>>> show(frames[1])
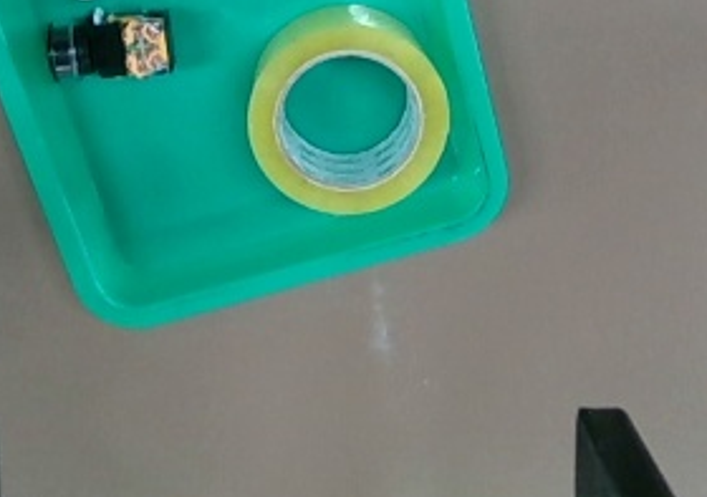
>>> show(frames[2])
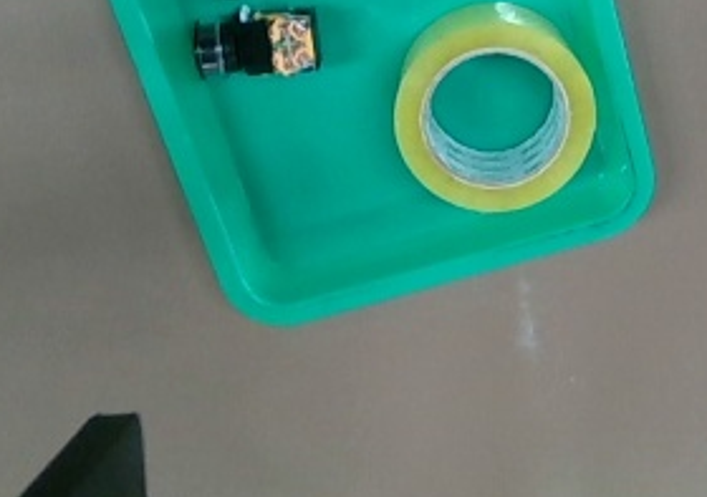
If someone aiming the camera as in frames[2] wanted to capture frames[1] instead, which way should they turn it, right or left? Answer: right
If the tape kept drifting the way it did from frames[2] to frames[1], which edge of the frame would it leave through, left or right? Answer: left
